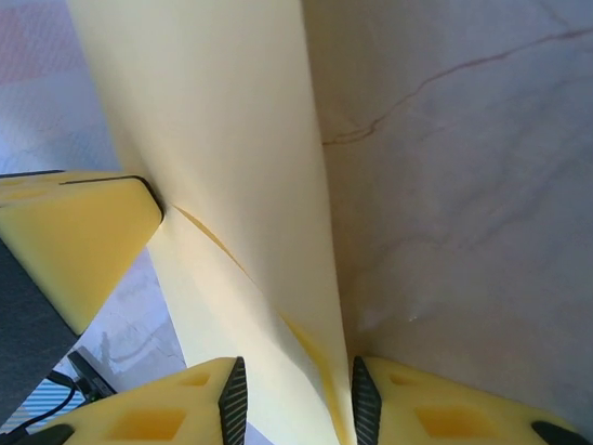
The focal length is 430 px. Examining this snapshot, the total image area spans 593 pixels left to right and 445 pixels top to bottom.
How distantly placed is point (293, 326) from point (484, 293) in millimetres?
52

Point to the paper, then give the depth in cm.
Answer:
[223, 119], 8.6 cm

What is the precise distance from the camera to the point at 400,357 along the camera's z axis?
0.083 metres

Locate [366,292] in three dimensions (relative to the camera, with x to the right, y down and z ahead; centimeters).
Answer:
(1.3, 1.3, 8.1)

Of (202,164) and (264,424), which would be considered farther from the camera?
(264,424)

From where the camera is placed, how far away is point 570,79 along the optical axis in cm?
4.3

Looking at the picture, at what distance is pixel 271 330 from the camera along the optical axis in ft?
0.373

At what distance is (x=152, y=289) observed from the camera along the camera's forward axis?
0.571 feet

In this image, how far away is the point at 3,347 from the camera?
0.320ft

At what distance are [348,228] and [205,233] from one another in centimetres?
5.2

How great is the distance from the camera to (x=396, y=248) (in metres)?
0.071

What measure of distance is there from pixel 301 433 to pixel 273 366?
2.7 cm

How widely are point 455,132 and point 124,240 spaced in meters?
0.090

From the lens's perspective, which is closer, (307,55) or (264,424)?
(307,55)

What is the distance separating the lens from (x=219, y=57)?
78mm

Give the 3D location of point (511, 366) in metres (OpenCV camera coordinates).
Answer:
(0.033, 0.022, 0.066)

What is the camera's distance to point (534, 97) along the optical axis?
0.152 feet

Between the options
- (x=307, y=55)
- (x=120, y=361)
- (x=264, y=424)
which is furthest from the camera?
(x=120, y=361)
